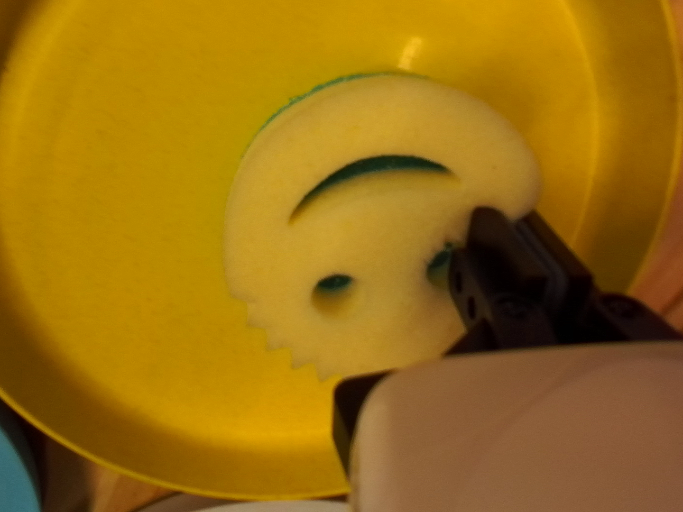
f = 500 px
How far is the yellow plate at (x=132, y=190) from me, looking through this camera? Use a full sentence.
In camera coordinates, the yellow plate at (x=132, y=190) has a depth of 16.9 cm.

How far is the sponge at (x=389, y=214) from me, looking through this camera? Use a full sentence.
In camera coordinates, the sponge at (x=389, y=214) has a depth of 14.8 cm.

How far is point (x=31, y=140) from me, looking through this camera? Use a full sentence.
In camera coordinates, point (x=31, y=140) has a depth of 15.6 cm.

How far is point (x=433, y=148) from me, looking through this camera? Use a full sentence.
In camera coordinates, point (x=433, y=148) has a depth of 14.2 cm.

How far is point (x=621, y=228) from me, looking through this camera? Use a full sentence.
In camera coordinates, point (x=621, y=228) has a depth of 19.7 cm.

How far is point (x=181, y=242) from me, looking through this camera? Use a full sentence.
In camera coordinates, point (x=181, y=242) has a depth of 18.1 cm.

